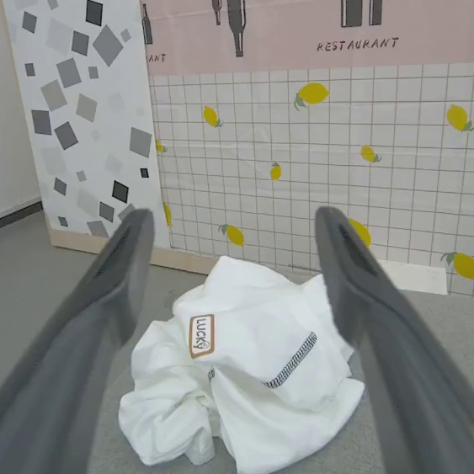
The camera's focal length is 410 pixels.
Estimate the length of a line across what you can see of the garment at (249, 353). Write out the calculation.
Actual size ≈ 18.0 cm
Endpoints: (229, 453), (267, 269)
Apparent size = √((267 - 229)² + (453 - 269)²) = 188 px
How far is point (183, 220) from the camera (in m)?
1.266
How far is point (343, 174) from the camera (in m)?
1.012
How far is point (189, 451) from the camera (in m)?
0.330
